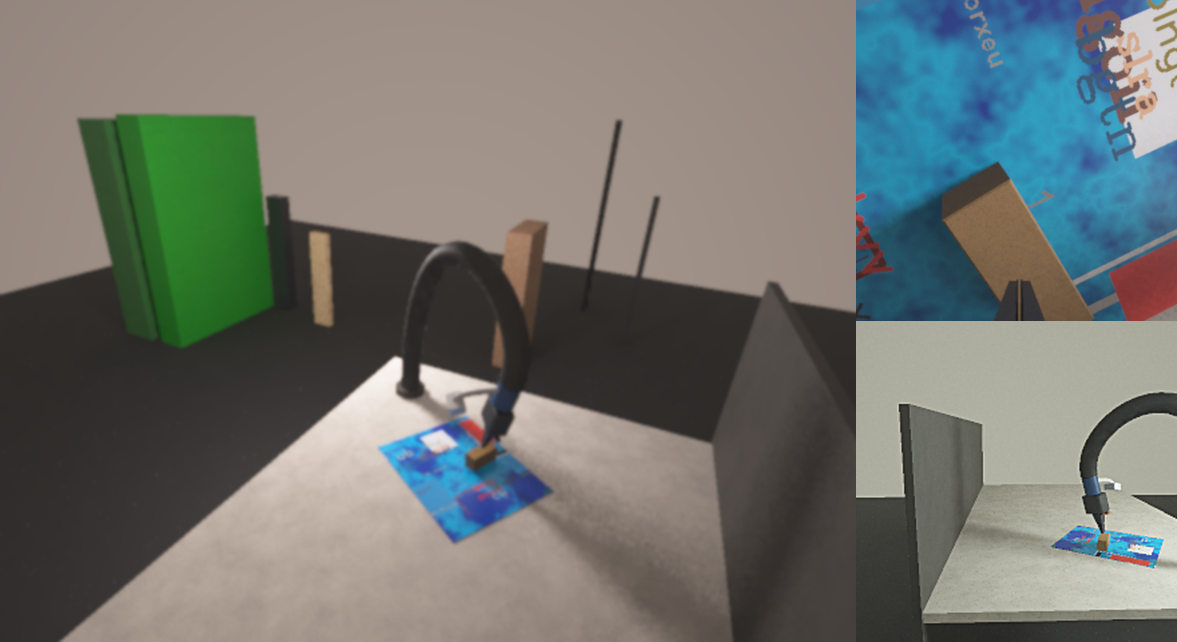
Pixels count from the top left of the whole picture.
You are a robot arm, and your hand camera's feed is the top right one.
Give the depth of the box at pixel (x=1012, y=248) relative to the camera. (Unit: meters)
~0.157 meters
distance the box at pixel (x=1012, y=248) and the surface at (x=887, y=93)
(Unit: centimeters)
~8.7 centimeters
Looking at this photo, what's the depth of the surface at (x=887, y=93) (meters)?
~0.172 meters
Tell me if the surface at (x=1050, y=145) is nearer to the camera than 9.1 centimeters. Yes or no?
no
